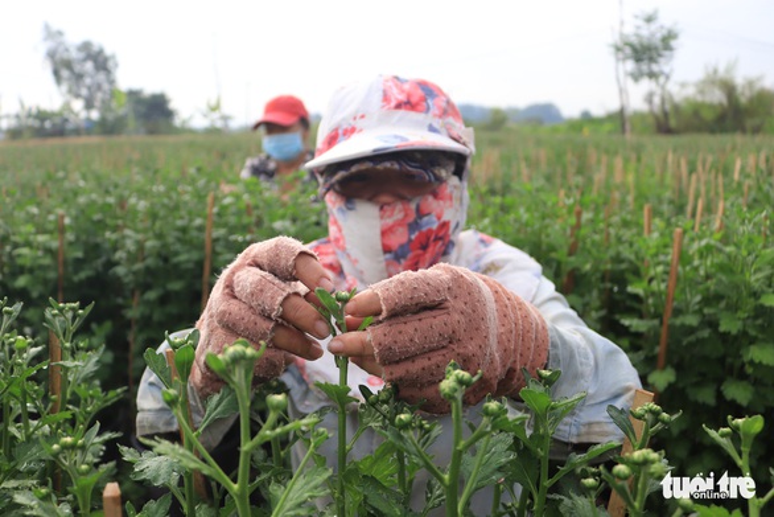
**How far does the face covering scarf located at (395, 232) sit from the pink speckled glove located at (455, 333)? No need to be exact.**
About 34 centimetres

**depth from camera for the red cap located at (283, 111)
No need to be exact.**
About 324 centimetres

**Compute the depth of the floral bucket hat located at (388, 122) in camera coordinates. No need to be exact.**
About 116 centimetres

